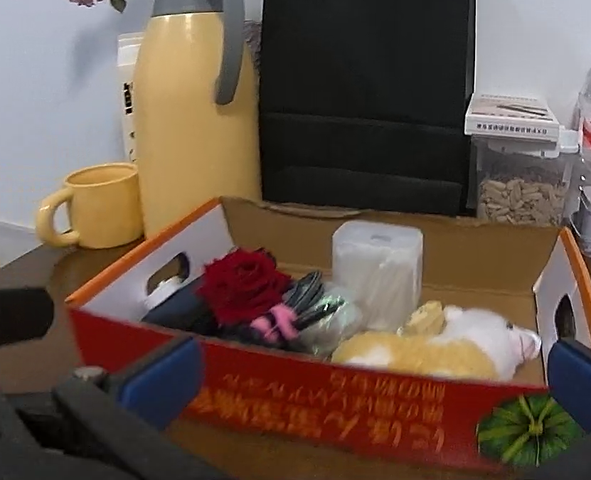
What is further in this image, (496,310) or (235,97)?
(235,97)

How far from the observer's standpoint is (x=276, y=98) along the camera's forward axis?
625 mm

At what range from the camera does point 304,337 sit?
322 mm

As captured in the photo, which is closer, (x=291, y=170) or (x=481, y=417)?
(x=481, y=417)

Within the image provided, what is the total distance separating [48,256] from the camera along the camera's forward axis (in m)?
0.567

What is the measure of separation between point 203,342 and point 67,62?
798 mm

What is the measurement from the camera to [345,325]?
0.335 m

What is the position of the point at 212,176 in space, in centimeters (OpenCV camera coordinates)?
(-8.6, -6.4, 53.5)

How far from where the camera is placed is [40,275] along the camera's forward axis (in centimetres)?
52.3

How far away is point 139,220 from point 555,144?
462mm

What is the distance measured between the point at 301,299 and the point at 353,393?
0.085m

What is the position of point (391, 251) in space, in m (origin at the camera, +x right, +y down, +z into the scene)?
(0.067, 0.008, 0.365)

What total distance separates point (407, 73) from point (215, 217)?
0.258m

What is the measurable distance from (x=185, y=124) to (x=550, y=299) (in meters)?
0.374

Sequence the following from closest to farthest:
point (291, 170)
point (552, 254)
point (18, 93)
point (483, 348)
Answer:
point (483, 348), point (552, 254), point (291, 170), point (18, 93)

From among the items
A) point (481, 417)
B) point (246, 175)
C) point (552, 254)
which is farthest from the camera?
point (246, 175)

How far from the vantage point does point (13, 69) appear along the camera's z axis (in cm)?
94.2

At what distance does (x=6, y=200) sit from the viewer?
1079 millimetres

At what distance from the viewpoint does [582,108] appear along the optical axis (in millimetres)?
548

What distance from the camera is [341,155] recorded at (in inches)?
24.11

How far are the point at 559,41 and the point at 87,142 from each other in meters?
0.799

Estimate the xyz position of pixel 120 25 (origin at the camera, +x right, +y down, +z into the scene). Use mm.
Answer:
(-304, -350, 805)

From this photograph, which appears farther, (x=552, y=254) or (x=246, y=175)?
(x=246, y=175)
